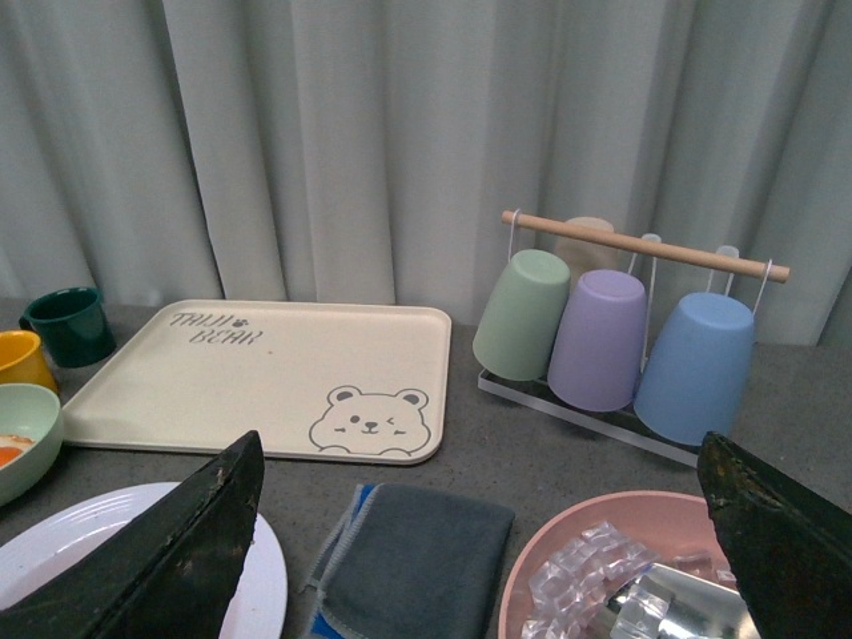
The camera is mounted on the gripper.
[request] How far is the grey cloth at (418, 551) from the end of the gripper fingers?
[reply] approximately 31.0 cm
